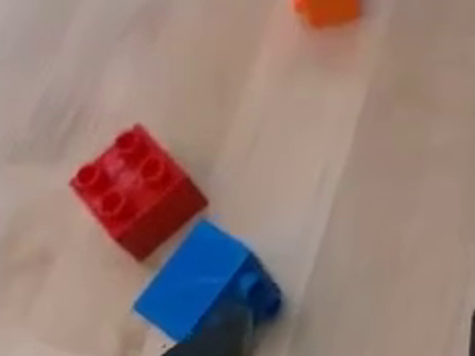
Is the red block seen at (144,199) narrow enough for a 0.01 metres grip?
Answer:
No.
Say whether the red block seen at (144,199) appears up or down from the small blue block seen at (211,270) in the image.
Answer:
up
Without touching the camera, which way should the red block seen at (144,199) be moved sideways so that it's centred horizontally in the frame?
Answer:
right
